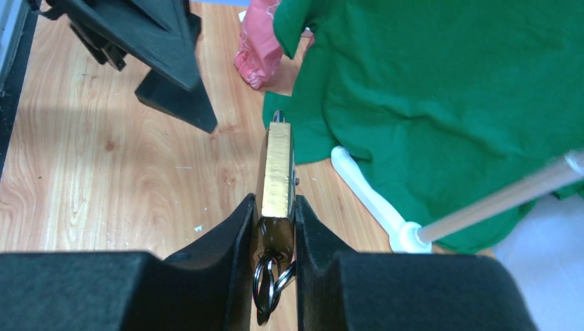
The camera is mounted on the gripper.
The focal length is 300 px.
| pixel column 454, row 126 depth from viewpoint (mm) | 386 |
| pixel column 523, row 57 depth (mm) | 311 |
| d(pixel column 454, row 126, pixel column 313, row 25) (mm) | 225 |
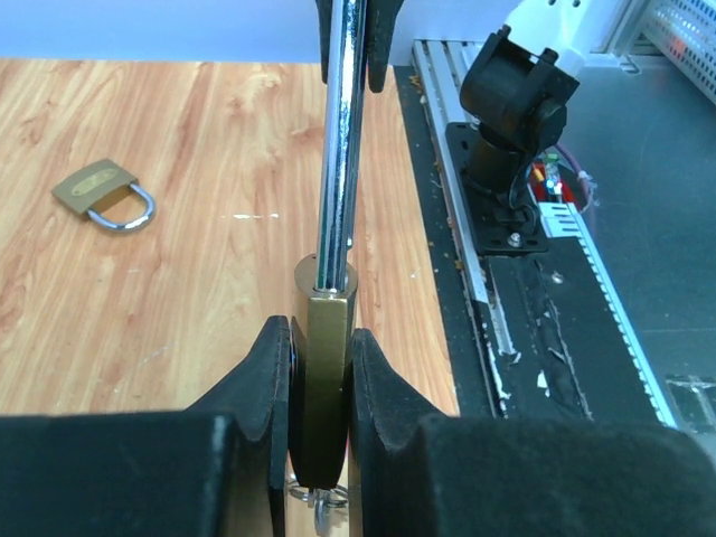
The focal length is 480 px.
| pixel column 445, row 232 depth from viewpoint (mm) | 489 |
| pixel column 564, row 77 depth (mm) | 391 |
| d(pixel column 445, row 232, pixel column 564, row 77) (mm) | 169 |
